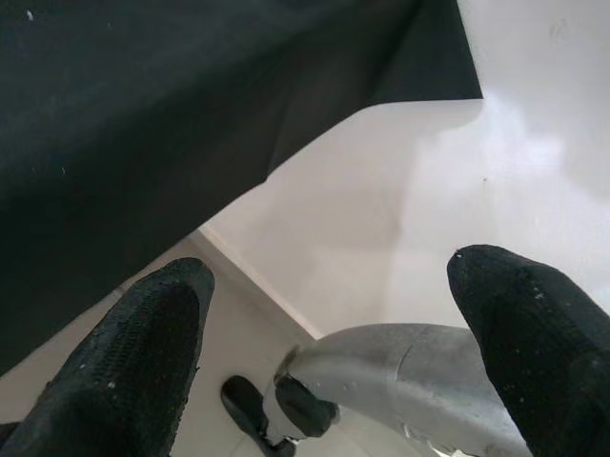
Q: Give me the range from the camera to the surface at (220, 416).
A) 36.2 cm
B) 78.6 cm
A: B)
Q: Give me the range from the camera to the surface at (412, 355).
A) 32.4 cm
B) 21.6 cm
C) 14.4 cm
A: A)
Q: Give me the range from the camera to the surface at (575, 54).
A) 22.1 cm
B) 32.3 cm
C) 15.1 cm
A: B)
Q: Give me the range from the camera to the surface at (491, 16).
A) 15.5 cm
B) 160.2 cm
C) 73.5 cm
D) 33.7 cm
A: D)
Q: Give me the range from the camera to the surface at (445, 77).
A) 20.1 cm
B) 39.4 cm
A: B)
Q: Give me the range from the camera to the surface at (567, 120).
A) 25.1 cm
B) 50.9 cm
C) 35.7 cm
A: C)
